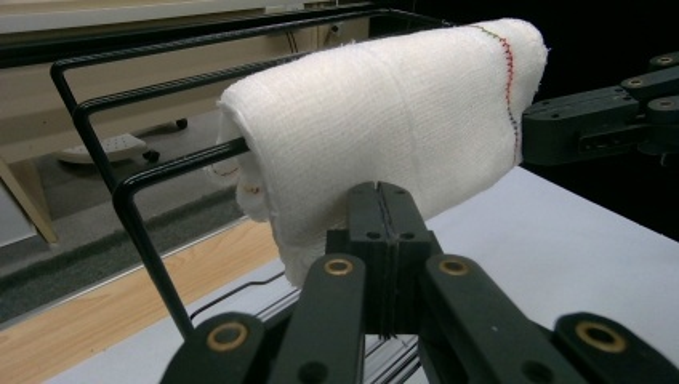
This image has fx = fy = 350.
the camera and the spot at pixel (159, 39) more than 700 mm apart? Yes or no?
yes
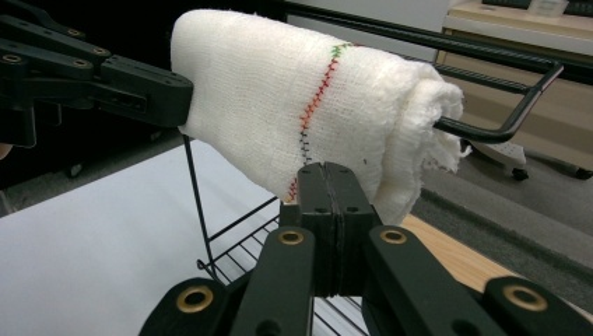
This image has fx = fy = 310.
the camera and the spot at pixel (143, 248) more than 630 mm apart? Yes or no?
no
